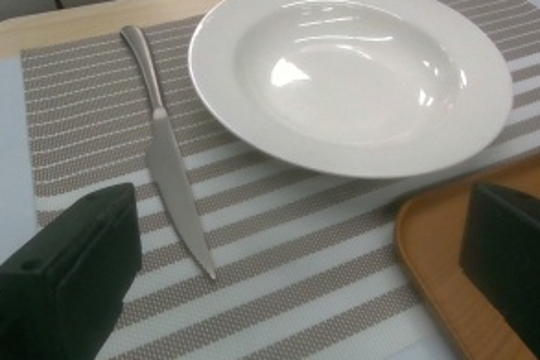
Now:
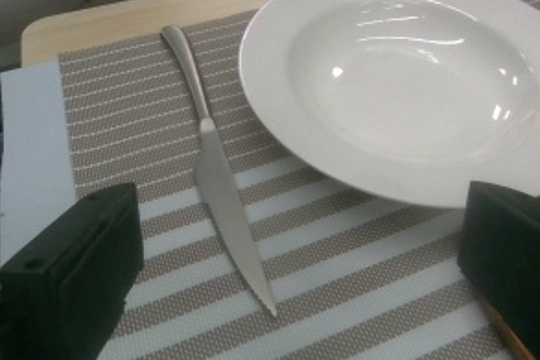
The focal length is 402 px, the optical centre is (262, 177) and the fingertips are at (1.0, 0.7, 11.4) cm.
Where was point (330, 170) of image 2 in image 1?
[276, 152]
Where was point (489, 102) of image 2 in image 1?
[415, 90]
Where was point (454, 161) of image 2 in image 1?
[385, 141]
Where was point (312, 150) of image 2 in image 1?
[258, 135]
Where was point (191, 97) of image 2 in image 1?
[146, 90]
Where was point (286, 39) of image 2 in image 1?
[233, 39]
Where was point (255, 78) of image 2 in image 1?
[204, 73]
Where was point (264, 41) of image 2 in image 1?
[212, 41]
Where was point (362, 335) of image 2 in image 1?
[293, 294]
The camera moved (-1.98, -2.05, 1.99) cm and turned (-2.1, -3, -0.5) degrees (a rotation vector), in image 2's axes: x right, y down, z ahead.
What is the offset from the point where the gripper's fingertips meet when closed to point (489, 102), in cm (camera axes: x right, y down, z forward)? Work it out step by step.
Same point in image 1: (415, 90)
Lens distortion: small
With the camera's turn undone = (415, 90) rotated by (2.1, 3, 0.5) degrees = (442, 74)
Parallax in x = 442 − 489 = -47 px
Pixels from centre = 442 − 262 = 180 px
Depth = (focal length × move right − pixels from centre × move ahead) ÷ parallax = (402 × (-1.98) − 180 × 1.99) ÷ (-47) = (-795.96 − 358.2) ÷ (-47) = -1154.16 ÷ (-47) = 24.6 cm
Right of the camera ≈ 14.1 cm
Down from the camera ≈ -4.6 cm
From the fingertips = (right, down, depth) − fingertips = (14.1, -4.6, 24.6) − (1.0, 0.7, 11.4) = (13.1, -5.3, 13.2) cm
Would the fingertips close on that exact spot? no
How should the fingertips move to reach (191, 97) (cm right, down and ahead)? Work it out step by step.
Same point in image 1: (146, 90)
Lens distortion: small
With the camera's turn undone = (146, 90) rotated by (2.1, 3, 0.5) degrees = (168, 75)
Parallax in x = 168 − 191 = -23 px
Pixels from centre = 168 − 262 = -94 px
Depth = (focal length × move right − pixels from centre × move ahead) ÷ parallax = (402 × (-1.98) − (-94) × 1.99) ÷ (-23) = (-795.96 − (-187.06)) ÷ (-23) = -608.9 ÷ (-23) = 26.5 cm
Right of the camera = (x − centre x) × depth ÷ focal length = (191 − 262) × 26.5 ÷ 402 = -4.7 cm
Down from the camera = (y − centre y) × depth ÷ focal length = (97 − 177) × 26.5 ÷ 402 = -5.3 cm
From the fingertips = (right, down, depth) − fingertips = (-4.7, -5.3, 26.5) − (1.0, 0.7, 11.4) = (-5.7, -6.0, 15.1) cm
Would the fingertips close on that exact spot? no
